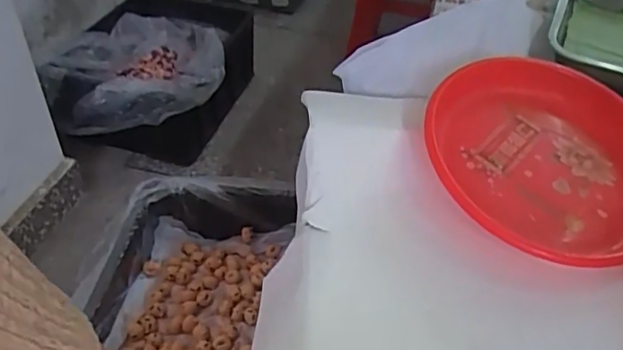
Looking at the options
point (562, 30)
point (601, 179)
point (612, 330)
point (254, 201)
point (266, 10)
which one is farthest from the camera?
point (266, 10)

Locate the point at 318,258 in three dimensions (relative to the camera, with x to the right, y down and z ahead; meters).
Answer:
(0.006, 0.069, 0.470)

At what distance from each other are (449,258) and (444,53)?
229mm

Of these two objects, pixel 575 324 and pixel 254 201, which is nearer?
pixel 575 324

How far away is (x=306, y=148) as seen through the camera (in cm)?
53.0

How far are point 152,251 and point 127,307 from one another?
12.1 cm

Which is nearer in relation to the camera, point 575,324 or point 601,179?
point 575,324

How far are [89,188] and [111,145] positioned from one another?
13.5 cm

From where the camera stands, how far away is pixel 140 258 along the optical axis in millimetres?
1040

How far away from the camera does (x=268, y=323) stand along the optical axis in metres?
0.435

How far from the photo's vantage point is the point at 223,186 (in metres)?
1.065

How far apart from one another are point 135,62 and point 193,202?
974 mm

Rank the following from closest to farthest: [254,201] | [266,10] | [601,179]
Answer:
[601,179] → [254,201] → [266,10]

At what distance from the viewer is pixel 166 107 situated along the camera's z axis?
1452mm

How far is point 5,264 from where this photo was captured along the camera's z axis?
0.819ft

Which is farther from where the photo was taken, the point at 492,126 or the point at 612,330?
the point at 492,126

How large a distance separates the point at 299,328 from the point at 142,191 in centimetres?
72.8

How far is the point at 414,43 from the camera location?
57.0 centimetres

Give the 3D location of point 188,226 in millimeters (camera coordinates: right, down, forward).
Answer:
(-243, 102, 1131)

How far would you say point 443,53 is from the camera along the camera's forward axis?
0.573 metres

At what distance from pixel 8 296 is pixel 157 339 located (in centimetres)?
72.7

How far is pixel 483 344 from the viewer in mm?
401

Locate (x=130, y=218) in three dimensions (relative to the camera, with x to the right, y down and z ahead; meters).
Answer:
(-0.321, 0.078, 1.023)
